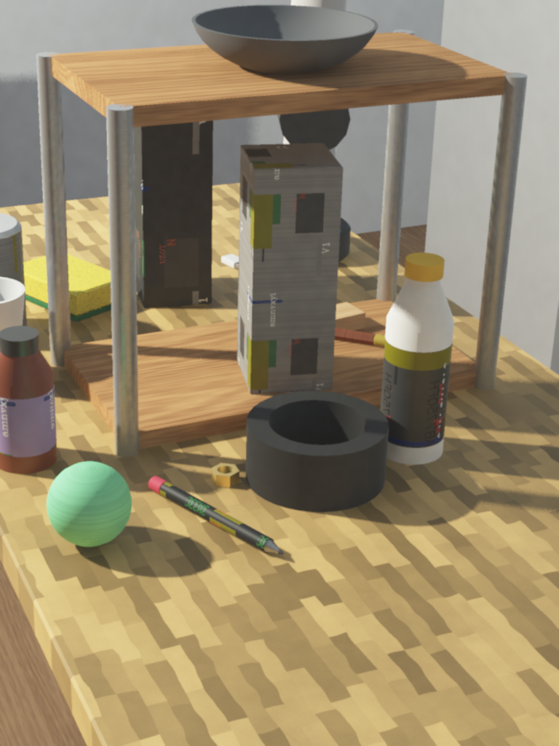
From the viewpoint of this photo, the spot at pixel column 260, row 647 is 34.2 inches away.
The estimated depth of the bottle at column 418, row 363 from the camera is 41.6 inches.
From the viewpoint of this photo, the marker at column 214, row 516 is 39.2 inches away.
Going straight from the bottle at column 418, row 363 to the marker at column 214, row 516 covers 7.9 inches.
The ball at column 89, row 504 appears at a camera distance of 36.8 inches.
